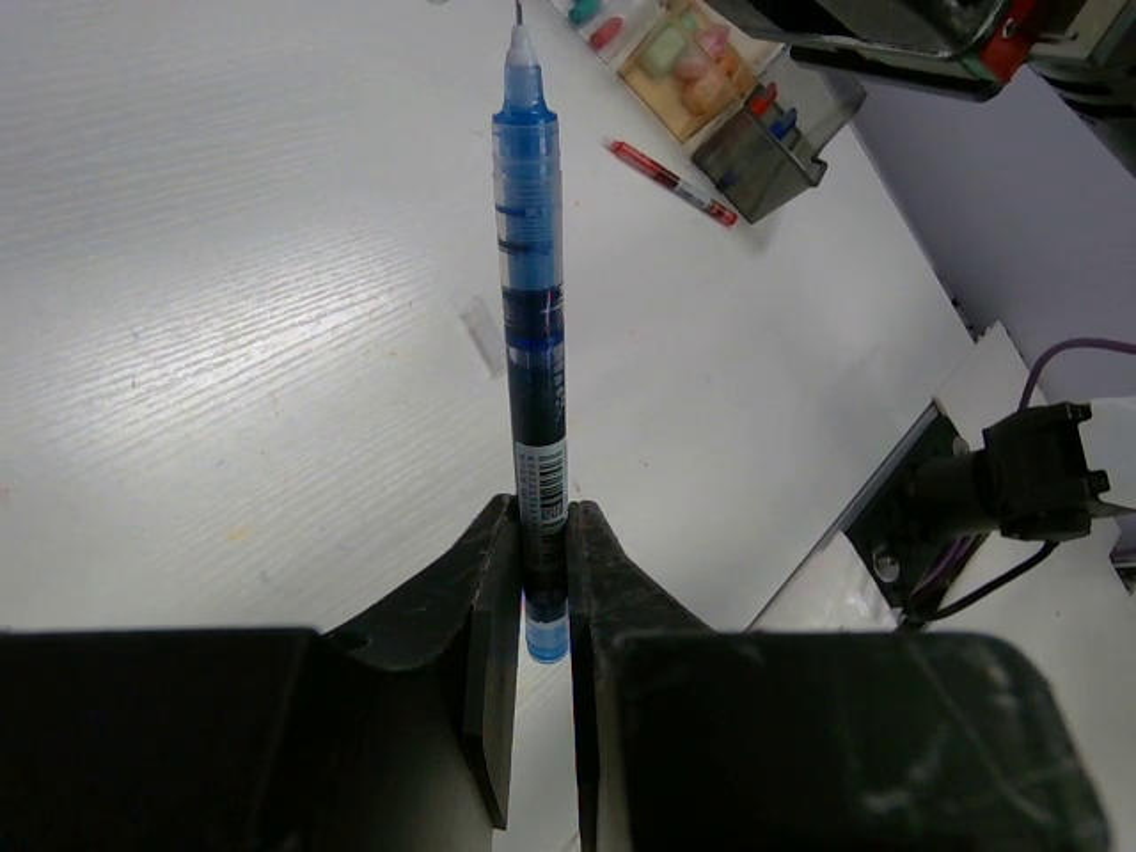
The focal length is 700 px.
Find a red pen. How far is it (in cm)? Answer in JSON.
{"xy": [622, 149], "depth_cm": 48.3}
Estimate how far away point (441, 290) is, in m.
0.378
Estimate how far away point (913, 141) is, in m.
0.701
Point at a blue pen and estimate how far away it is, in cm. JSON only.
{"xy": [526, 128], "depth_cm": 9.2}
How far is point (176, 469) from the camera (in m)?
0.287
